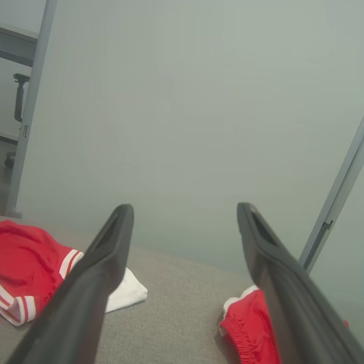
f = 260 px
closer to camera: the point at column 248, row 146 or the shorts located at column 245, row 336?
(a) the point at column 248, row 146
(b) the shorts located at column 245, row 336
-> (b)
What's the straight distance from the shorts located at column 245, row 336 over to the point at column 226, row 93?
(a) 103cm
(b) 63cm
-> (b)
Checking: how far is the point at column 321, row 104 from my camera right now?
(a) 122cm
(b) 194cm
(c) 49cm
(d) 77cm
-> (d)
How far off is the point at column 226, row 93 from whoever took this picture?
(a) 44cm
(b) 76cm
-> (b)
Please compute the straight-line distance between the point at column 142, row 34 and the point at column 235, row 75.
(a) 14cm
(b) 28cm
(c) 7cm
(d) 54cm
-> (b)
Give me the direct distance from the point at column 39, row 202 to the point at column 248, row 146.
(a) 141cm
(b) 66cm
-> (b)
need distance the point at column 321, row 104 to the point at column 210, row 34
(a) 38cm
(b) 80cm
-> (a)
